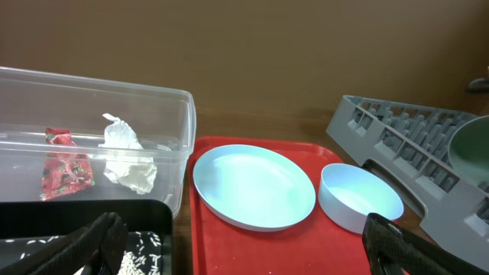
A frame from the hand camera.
From fingertips to the plate near (255, 188), what's the distance (metres)? No need to be exact.
approx. 0.29 metres
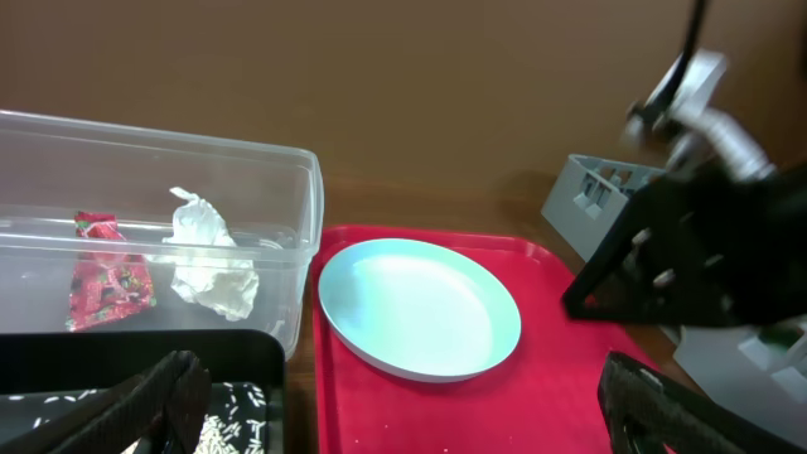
From fingertips to the plate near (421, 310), what's the distance (metres)? No need to be exact.
approx. 0.29 metres
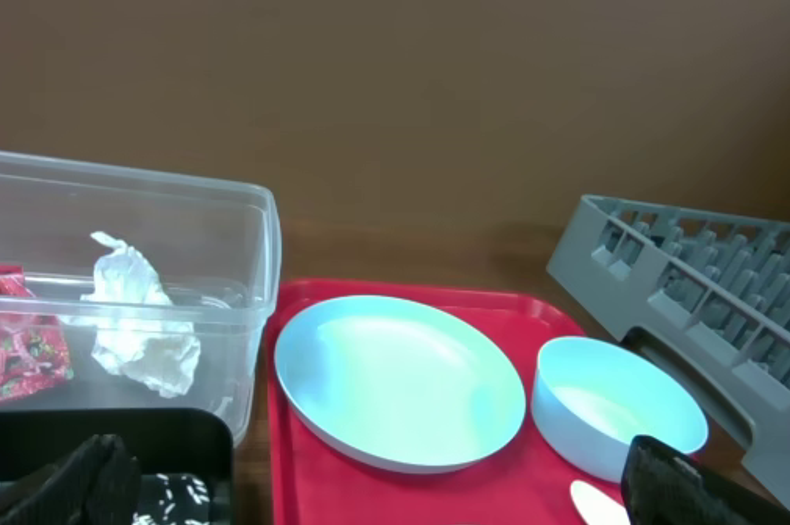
From fingertips to the plate near (402, 385), what's the distance (metres)? No need to be exact.
approx. 0.29 metres
